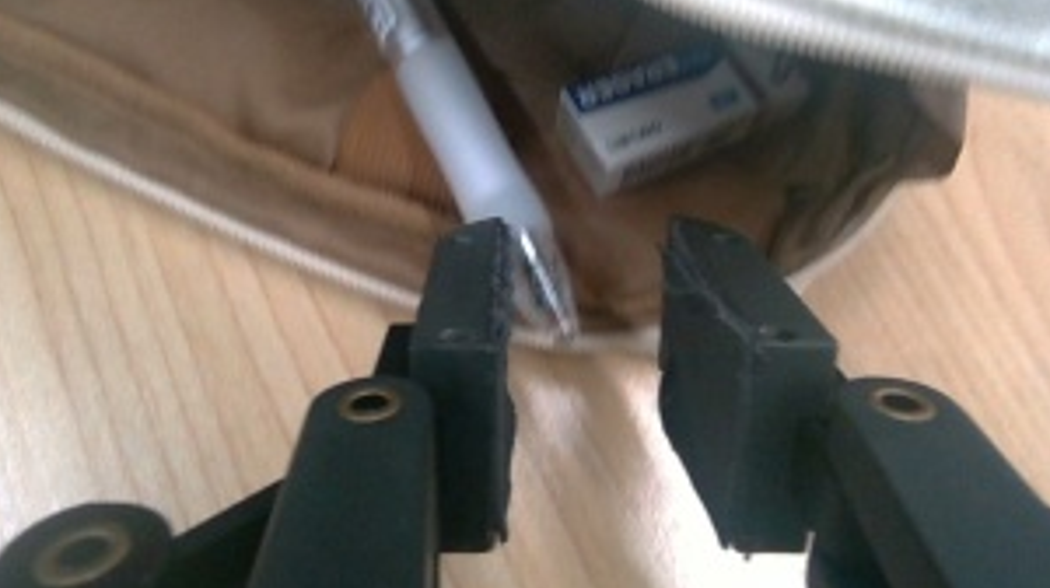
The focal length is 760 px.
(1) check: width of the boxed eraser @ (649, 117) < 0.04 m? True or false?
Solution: true
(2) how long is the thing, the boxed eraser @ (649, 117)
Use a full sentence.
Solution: Measured end to end, the boxed eraser @ (649, 117) is approximately 0.046 m.
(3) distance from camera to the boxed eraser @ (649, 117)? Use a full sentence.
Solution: The camera sees the boxed eraser @ (649, 117) at a depth of 0.129 m.
